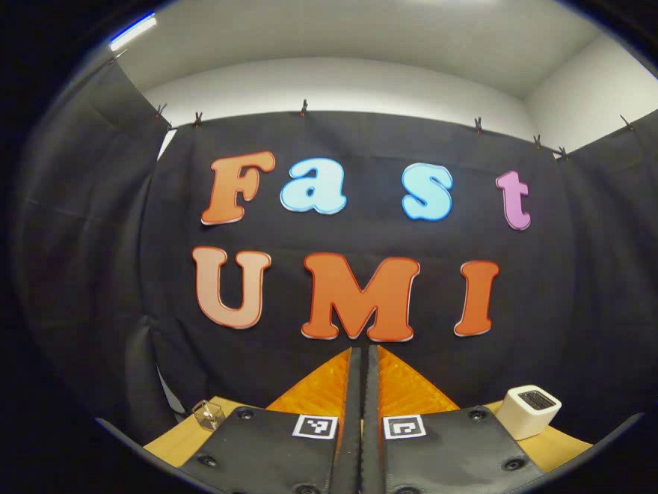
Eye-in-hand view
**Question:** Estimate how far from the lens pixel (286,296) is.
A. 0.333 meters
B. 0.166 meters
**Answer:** A.

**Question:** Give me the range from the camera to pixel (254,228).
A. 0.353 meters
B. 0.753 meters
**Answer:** A.

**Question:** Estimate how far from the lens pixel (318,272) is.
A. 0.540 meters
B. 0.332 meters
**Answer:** B.

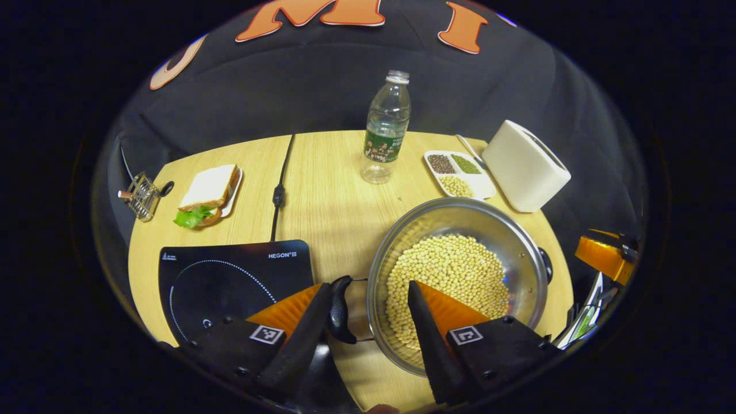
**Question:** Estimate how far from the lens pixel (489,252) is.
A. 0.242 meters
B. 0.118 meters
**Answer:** A.

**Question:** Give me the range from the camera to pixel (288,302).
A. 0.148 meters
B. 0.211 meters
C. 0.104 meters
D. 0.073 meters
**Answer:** C.

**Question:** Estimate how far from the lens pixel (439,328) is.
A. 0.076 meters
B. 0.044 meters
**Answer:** A.

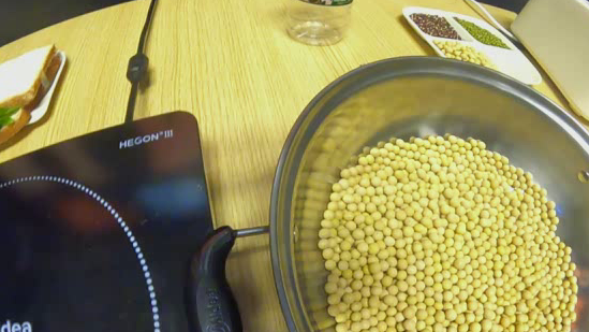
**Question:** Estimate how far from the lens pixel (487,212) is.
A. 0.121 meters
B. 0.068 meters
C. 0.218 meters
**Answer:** C.

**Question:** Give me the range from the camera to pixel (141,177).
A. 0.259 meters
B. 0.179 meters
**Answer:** B.

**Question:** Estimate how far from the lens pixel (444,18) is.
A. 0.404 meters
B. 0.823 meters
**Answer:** A.

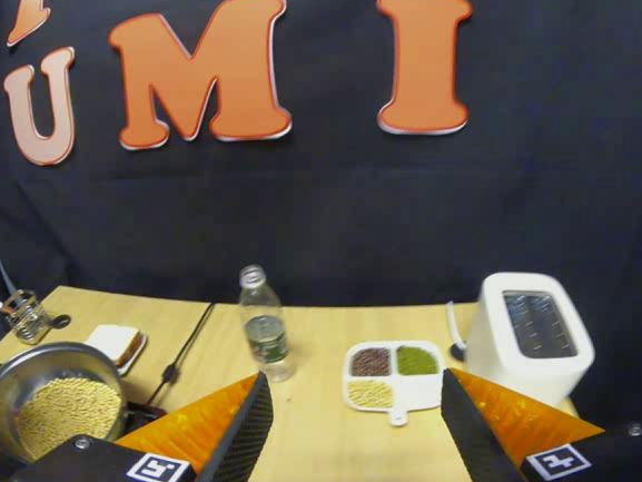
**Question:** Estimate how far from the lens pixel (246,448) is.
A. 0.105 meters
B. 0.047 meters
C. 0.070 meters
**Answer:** A.

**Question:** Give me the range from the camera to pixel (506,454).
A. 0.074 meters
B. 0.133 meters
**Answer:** A.

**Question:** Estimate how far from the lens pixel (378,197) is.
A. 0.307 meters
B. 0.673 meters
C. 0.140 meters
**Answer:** B.

